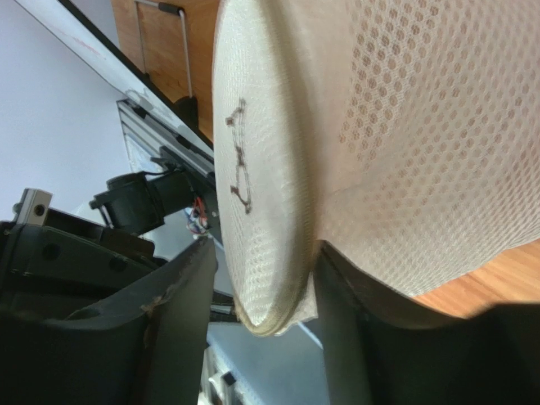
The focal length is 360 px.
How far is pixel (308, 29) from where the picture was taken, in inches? Looks like 4.6 inches.
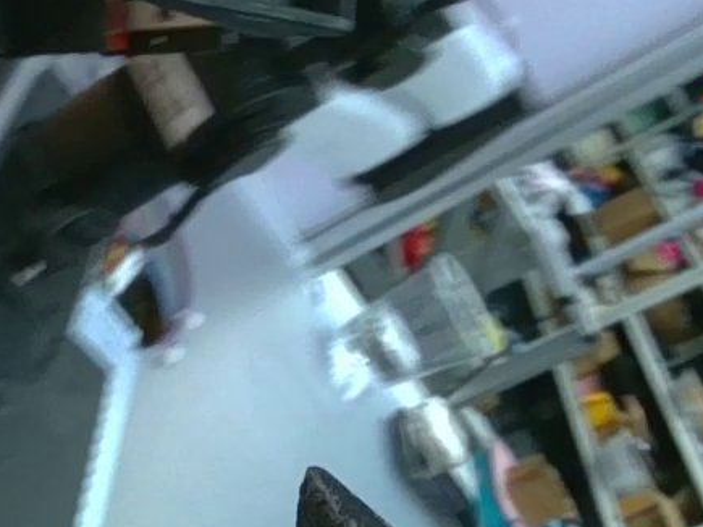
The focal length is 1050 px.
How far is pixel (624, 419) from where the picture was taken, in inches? Looks like 184.6 inches.
